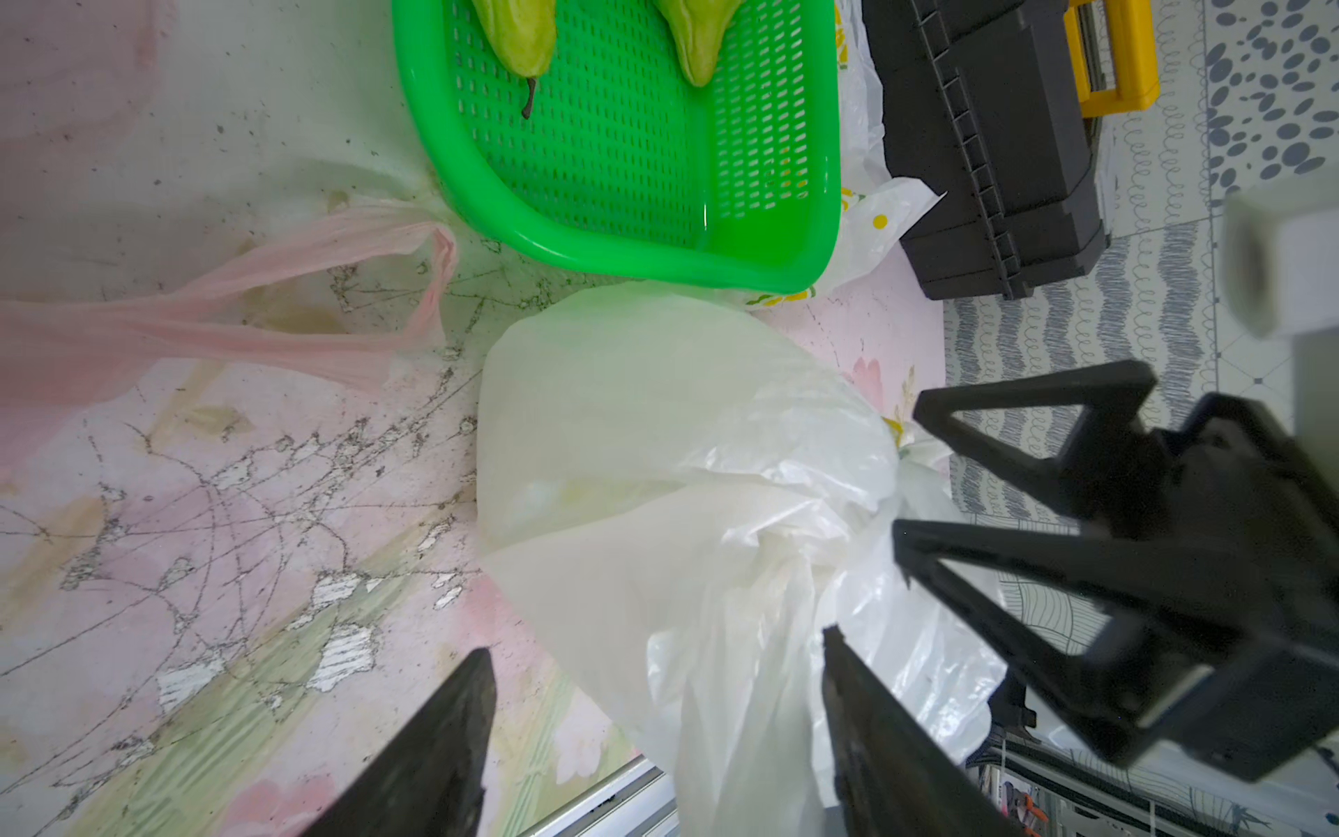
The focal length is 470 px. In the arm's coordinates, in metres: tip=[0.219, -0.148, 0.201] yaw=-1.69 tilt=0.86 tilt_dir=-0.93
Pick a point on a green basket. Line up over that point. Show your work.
Green basket: pixel (653, 178)
Spot straight below the gripper: (421, 537)
Gap right in the picture ~ 0.141 m
Gap up in the picture ~ 0.220 m
Picture right, in the arm's axes = (cos(yaw), sin(yaw)) = (cos(-1.69), sin(-1.69)) = (-0.119, -0.993)
Picture up, in the arm's axes = (-sin(yaw), cos(yaw)) = (0.993, -0.119)
Move = gap right * picture right + gap up * picture up = 0.141 * (-0.119, -0.993) + 0.220 * (0.993, -0.119) = (0.202, -0.166) m
Goal = tip + move = (0.219, -0.148) + (0.202, -0.166) = (0.421, -0.314) m
Distance to move = sqrt(0.202**2 + (-0.166)**2) = 0.261 m
Lined up to begin with (within 0.02 m)? 0.261 >= 0.02, so no
